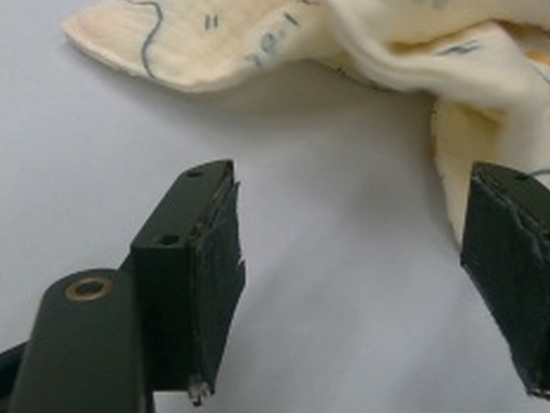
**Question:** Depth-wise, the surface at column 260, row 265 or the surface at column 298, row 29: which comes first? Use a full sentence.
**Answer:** Of the surface at column 260, row 265 and the surface at column 298, row 29, nearest the camera position is the surface at column 260, row 265.

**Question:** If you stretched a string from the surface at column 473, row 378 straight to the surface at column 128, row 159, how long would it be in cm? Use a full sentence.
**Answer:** The surface at column 473, row 378 and the surface at column 128, row 159 sit about 11.1 centimeters from each other.

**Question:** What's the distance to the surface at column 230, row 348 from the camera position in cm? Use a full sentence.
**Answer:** In camera coordinates, the surface at column 230, row 348 has a depth of 12.1 centimeters.

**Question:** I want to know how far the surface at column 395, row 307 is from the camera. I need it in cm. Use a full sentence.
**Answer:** The surface at column 395, row 307 sits 12.9 centimeters from the camera.

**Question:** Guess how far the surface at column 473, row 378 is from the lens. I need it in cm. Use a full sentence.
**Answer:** The z-distance from the camera to the surface at column 473, row 378 is 11.9 centimeters.

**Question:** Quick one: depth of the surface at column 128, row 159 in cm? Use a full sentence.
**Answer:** From the lens, the surface at column 128, row 159 is about 15.3 centimeters away.

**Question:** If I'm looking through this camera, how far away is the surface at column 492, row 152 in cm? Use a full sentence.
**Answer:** The distance from the camera to the surface at column 492, row 152 is 14.6 centimeters.

